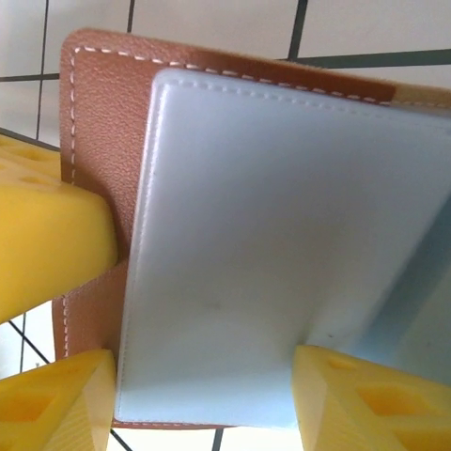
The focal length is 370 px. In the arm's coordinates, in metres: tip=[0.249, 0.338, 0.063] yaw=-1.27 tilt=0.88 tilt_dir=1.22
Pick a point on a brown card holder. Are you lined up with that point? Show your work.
Brown card holder: at (109, 68)
Where the gripper would land if lowered vertically: (204, 366)
Gap right in the image ≈ 0.010 m (measured parallel to the ground, though from here the point appears left of the landing spot)
Gap up in the image ≈ 0.063 m
Image right, in the arm's axes = (cos(yaw), sin(yaw)) = (cos(-1.27), sin(-1.27)) = (0.296, -0.955)
Image up, in the arm's axes = (-sin(yaw), cos(yaw)) = (0.955, 0.296)
Move = gap right · image right + gap up · image up = 0.010 · (0.296, -0.955) + 0.063 · (0.955, 0.296) = (0.063, 0.009) m
Goal = tip + move = (0.249, 0.338) + (0.063, 0.009) = (0.312, 0.347) m
Distance to move = √(0.063² + 0.009²) = 0.064 m
Lined up (within 0.02 m)? 0.064 ≥ 0.02, so no
